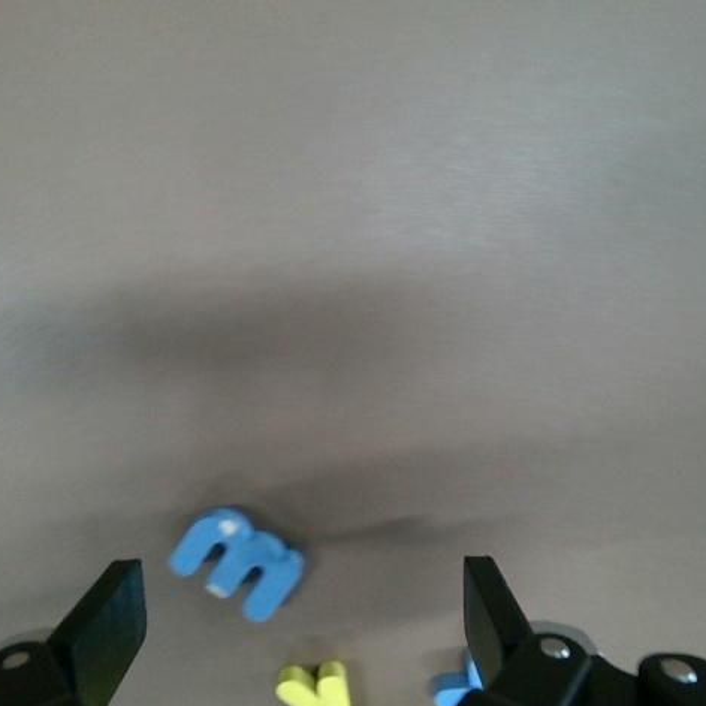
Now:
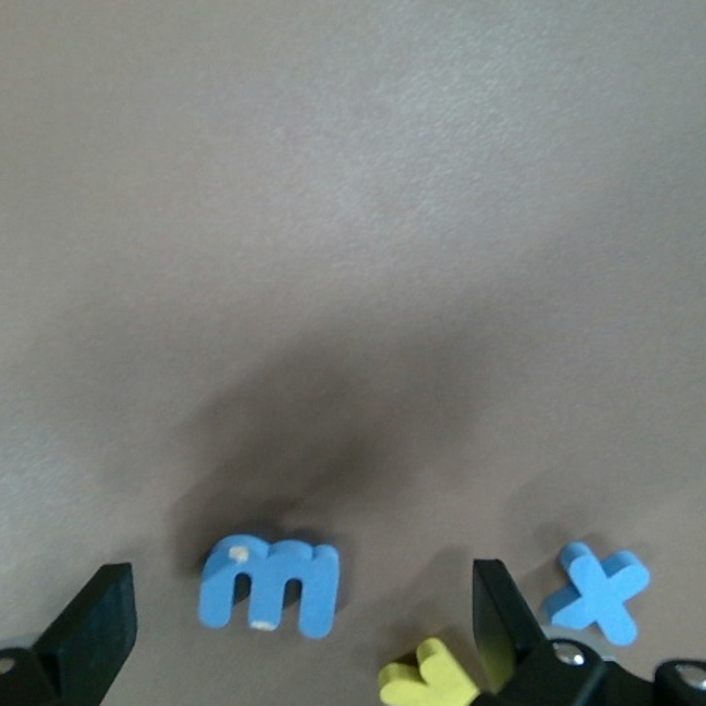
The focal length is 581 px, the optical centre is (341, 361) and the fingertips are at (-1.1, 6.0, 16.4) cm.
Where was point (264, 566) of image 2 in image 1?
[242, 546]
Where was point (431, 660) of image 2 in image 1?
[330, 679]
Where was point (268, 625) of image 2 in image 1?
[220, 592]
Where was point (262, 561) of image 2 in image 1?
[242, 541]
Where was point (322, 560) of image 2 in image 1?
[289, 562]
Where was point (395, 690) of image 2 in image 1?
[290, 689]
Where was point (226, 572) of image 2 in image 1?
[210, 536]
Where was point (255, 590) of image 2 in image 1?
[225, 560]
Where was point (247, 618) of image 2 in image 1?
[207, 579]
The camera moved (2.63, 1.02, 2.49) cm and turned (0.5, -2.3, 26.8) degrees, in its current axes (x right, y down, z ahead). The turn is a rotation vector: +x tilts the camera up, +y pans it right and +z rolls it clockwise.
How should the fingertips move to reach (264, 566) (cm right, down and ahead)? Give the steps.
In image 1: (242, 546)
Lens distortion: small
Corrected for the turn = (242, 546) rotated by (-0.5, 2.3, -26.8) degrees = (360, 570)
Shift in x = 360 - 264 = 96 px
Pixels from centre = 360 - 341 = 19 px
Depth = (focal length * move right - pixels from centre * move ahead) / shift = (581 * 2.63 - 19 * 2.49) / 96 = (1528.03 - 47.31) / 96 = 1480.72 / 96 = 15.4 cm
Right of the camera = (x - centre x) * depth / focal length = (264 - 341) * 15.4 / 581 = -2.0 cm
Down from the camera = (y - centre y) * depth / focal length = (566 - 361) * 15.4 / 581 = 5.4 cm
Offset = (right, down, depth) - fingertips = (-2.0, 5.4, 15.4) - (-1.1, 6.0, 16.4) = (-0.9, -0.6, -1.0) cm
If I closed now, would that point be between the fingertips? yes
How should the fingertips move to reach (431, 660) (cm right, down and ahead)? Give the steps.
In image 1: (330, 679)
Lens distortion: small
Corrected for the turn = (330, 679) rotated by (-0.5, 2.3, -26.8) degrees = (500, 652)
Shift in x = 500 - 431 = 69 px
Pixels from centre = 500 - 341 = 159 px
Depth = (focal length * move right - pixels from centre * move ahead) / shift = (581 * 2.63 - 159 * 2.49) / 69 = (1528.03 - 395.91) / 69 = 1132.12 / 69 = 16.4 cm
Right of the camera = (x - centre x) * depth / focal length = (431 - 341) * 16.4 / 581 = 2.5 cm
Down from the camera = (y - centre y) * depth / focal length = (660 - 361) * 16.4 / 581 = 8.4 cm
Offset = (right, down, depth) - fingertips = (2.5, 8.4, 16.4) - (-1.1, 6.0, 16.4) = (3.6, 2.4, 0.0) cm
If I closed now, would that point be between the fingertips? no
